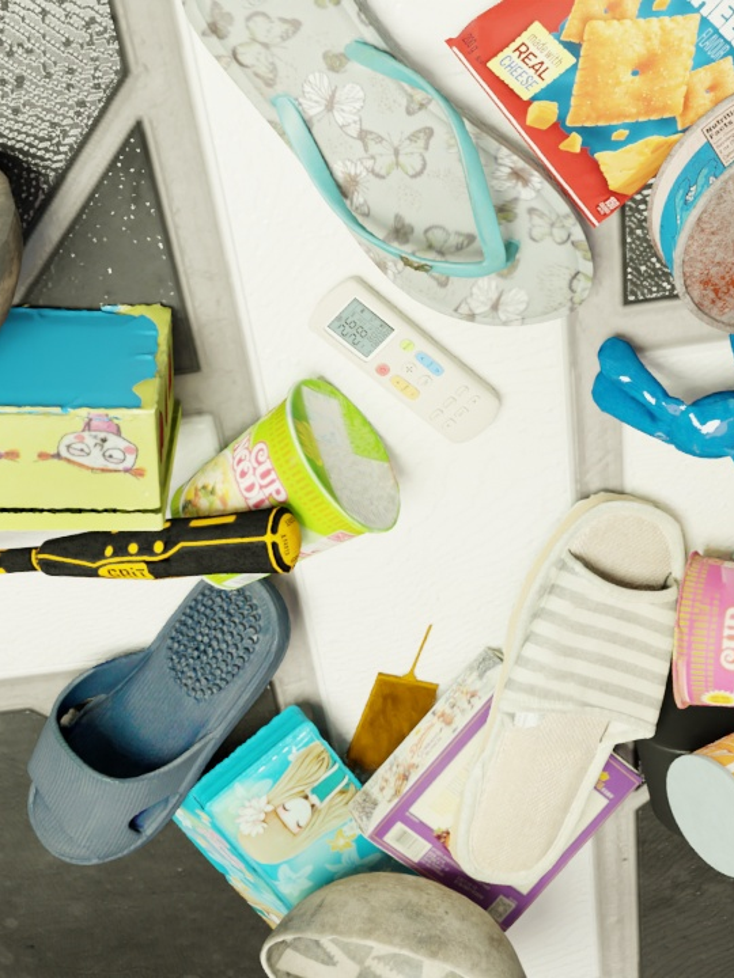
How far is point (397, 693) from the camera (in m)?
0.843
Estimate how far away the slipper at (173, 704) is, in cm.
79.9
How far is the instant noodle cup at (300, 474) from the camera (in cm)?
71.8
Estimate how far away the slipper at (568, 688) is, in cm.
77.9
